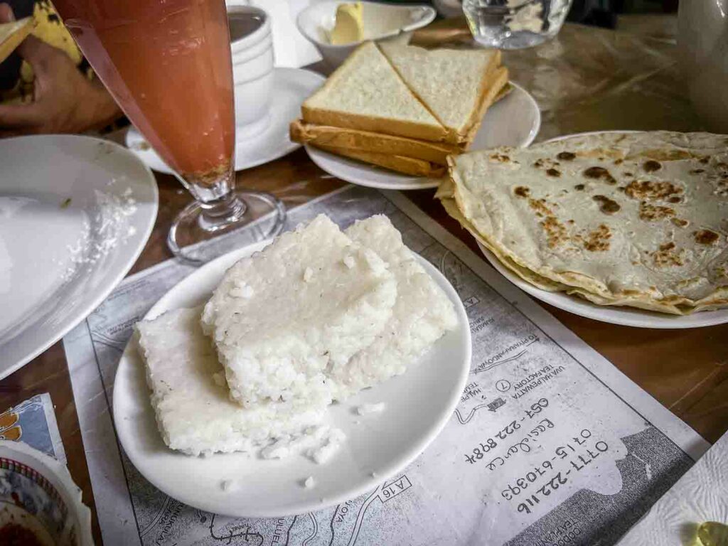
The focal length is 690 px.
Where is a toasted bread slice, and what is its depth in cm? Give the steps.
Pixel: (371, 100)
Edge pixels: (323, 86), (447, 132)
Size in the image = √((447 - 323)² + (132 - 86)²) = 132 px
Physical size ≈ 9.1 cm
Distance from the camera = focal length × physical size / size in the image = 690 × 9.1 / 132 = 47.6 cm
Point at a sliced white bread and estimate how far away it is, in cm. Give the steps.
Pixel: (392, 141)
Edge pixels: (292, 139), (506, 93)
Size in the image = √((506 - 292)² + (139 - 93)²) = 219 px
Physical size ≈ 14.5 cm
Distance from the camera = focal length × physical size / size in the image = 690 × 14.5 / 219 = 45.7 cm
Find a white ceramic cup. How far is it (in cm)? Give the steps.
Pixel: (251, 68)
Edge pixels: (248, 6), (252, 135)
Size in the image = √((252 - 248)² + (135 - 6)²) = 129 px
Physical size ≈ 9.3 cm
Distance from the camera = focal length × physical size / size in the image = 690 × 9.3 / 129 = 49.7 cm
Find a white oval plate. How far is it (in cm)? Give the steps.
Pixel: (288, 475)
Edge pixels: (122, 443), (454, 407)
Size in the image = √((454 - 122)² + (443 - 407)²) = 334 px
Physical size ≈ 14.9 cm
Distance from the camera = focal length × physical size / size in the image = 690 × 14.9 / 334 = 30.8 cm
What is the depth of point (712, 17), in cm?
39.7
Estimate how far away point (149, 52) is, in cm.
37.3
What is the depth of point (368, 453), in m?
0.305
